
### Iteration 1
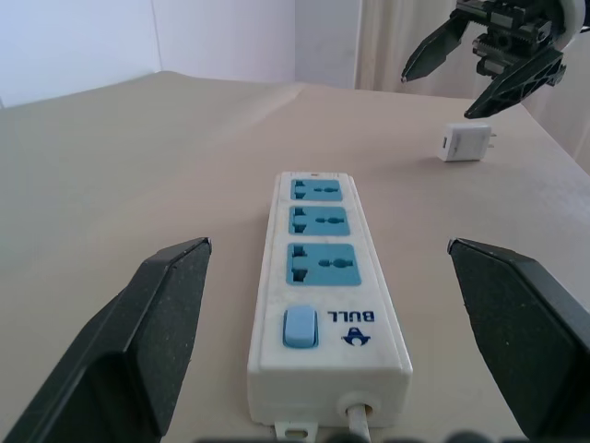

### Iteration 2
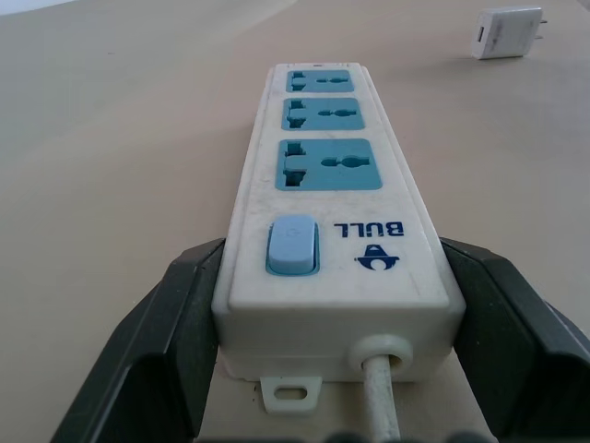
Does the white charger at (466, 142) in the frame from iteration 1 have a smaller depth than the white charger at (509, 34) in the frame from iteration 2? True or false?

false

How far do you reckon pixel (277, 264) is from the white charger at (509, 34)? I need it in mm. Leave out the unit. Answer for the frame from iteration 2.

327

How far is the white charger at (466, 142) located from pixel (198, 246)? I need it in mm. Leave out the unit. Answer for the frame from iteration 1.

348

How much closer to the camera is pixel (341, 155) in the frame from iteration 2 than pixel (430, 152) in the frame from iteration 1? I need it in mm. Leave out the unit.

269

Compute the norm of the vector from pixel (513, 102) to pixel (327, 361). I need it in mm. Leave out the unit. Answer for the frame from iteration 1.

242

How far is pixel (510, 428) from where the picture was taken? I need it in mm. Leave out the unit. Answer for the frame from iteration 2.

67

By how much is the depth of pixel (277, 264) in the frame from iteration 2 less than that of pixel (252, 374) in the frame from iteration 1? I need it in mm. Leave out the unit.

33

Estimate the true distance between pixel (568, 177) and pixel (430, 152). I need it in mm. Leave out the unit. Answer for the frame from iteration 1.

130

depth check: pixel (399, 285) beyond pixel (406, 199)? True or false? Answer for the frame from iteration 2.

false

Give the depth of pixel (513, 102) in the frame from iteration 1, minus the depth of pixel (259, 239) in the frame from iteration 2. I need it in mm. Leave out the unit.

165

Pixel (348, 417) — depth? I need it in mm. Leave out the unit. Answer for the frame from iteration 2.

95

